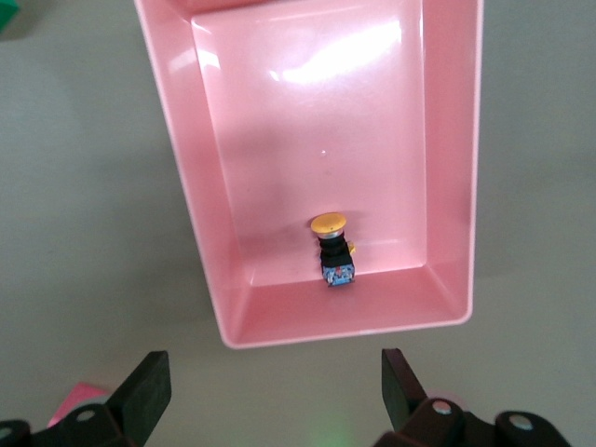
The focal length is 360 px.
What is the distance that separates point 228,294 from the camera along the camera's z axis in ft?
1.213

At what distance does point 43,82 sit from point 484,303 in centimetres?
55.7

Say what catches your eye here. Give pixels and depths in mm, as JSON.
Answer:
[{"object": "bin", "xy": [187, 187], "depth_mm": 297}, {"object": "button", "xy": [333, 250], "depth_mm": 399}]

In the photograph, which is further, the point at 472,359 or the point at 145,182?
the point at 472,359

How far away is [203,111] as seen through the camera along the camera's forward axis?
35.2 cm

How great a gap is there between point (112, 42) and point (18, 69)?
0.332 feet

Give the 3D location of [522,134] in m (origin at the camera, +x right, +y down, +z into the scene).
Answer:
(0.234, -0.095, 0.376)

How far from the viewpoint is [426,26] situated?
13.06 inches

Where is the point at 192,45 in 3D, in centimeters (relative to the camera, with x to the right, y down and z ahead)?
(-10.2, -17.0, 33.9)

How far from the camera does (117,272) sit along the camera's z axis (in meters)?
0.441

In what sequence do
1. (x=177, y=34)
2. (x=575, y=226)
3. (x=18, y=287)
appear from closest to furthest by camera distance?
(x=177, y=34), (x=575, y=226), (x=18, y=287)

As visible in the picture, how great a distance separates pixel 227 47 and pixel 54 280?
1.156ft

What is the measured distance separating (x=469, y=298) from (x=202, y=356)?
13.66 inches

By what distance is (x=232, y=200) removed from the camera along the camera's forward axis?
0.405m

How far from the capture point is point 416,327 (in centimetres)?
34.5

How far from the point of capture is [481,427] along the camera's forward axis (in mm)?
102

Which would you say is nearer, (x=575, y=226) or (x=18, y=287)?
(x=575, y=226)

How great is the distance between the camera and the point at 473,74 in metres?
0.265
